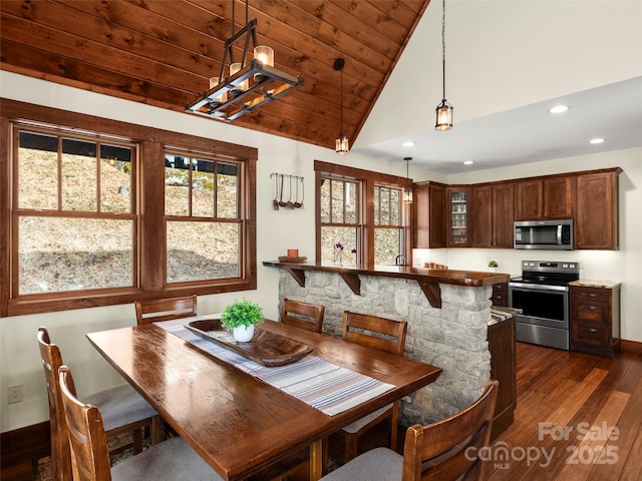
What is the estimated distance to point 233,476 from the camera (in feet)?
3.30

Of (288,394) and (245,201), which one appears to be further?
(245,201)

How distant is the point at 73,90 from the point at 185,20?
102 cm

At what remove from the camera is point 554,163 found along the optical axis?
18.1 ft

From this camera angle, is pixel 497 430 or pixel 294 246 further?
pixel 294 246

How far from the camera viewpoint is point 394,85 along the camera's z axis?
14.0 ft

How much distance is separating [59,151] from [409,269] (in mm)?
2926

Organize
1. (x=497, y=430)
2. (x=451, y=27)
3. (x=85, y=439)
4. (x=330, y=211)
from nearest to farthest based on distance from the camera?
(x=85, y=439) → (x=497, y=430) → (x=451, y=27) → (x=330, y=211)

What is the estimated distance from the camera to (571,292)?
4.78m

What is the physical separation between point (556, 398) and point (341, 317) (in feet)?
7.09

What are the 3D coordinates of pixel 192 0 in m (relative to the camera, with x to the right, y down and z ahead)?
(-0.99, -1.84, 2.80)

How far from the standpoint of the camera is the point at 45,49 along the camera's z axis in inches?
103

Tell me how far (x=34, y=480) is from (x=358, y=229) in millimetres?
4072

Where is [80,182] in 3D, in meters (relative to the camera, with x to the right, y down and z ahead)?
(-1.95, -0.47, 2.96)

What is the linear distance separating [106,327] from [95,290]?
322 millimetres

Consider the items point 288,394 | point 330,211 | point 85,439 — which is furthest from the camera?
point 330,211

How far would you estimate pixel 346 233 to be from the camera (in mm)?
5078

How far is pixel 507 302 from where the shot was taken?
5355 mm

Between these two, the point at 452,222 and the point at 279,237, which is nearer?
the point at 279,237

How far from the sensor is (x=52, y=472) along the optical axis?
2.07 meters

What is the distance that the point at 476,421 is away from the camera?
1138mm

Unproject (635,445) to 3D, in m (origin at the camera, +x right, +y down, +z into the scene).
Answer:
(2.26, 1.48, 2.62)

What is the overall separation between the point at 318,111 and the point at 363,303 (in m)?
2.36
